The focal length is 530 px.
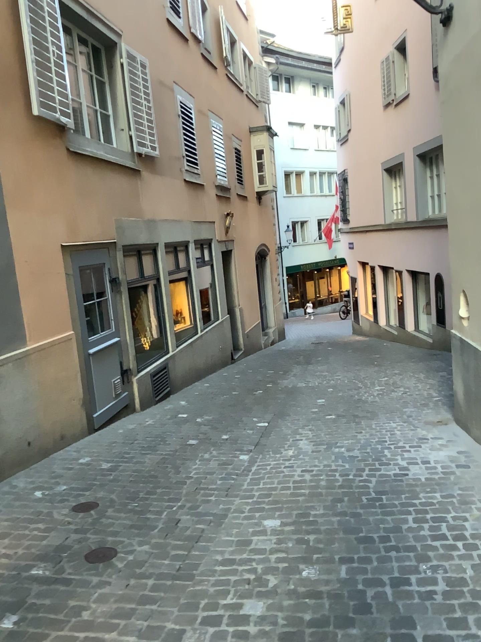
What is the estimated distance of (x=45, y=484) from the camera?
412cm

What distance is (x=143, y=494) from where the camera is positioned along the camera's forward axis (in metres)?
3.85

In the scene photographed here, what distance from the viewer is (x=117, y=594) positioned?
100 inches

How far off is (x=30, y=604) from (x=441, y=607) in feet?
6.10

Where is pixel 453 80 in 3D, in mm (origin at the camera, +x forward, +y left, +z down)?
(4121, -1659, -1809)

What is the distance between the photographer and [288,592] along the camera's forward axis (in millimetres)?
2438

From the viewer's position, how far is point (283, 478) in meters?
3.96

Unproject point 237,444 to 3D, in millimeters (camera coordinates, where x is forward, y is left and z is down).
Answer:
(4969, 13, 1213)

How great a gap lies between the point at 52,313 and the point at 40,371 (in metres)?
0.54

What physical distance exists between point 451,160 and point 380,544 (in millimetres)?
3157

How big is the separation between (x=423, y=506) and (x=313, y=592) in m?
1.11

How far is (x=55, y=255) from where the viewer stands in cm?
493

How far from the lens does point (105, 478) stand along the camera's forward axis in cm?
418

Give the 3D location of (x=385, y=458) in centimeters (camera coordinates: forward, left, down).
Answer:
(414, -114, 113)

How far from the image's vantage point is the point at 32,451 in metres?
4.60

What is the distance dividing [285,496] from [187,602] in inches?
50.6

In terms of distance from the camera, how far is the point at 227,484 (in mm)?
3951
